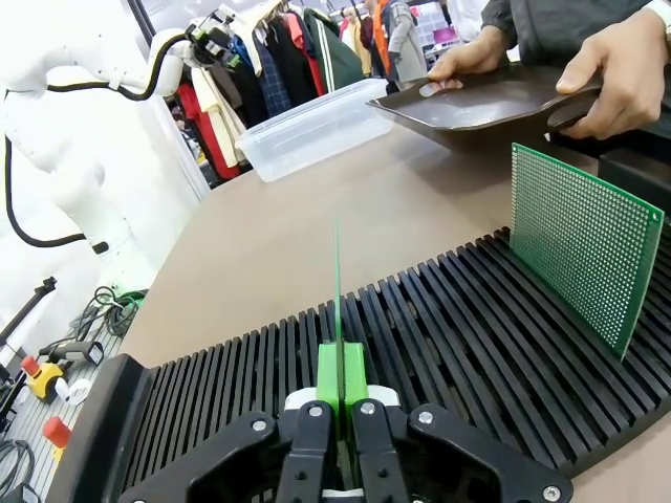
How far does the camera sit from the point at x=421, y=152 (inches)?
Around 21.2 inches.

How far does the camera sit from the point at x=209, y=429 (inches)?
Around 8.2 inches.

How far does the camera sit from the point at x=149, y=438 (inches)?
Around 8.4 inches.

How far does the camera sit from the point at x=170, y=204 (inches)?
Around 73.0 inches.

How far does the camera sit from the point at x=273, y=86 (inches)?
Around 66.9 inches.

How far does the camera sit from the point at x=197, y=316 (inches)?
Around 14.3 inches.

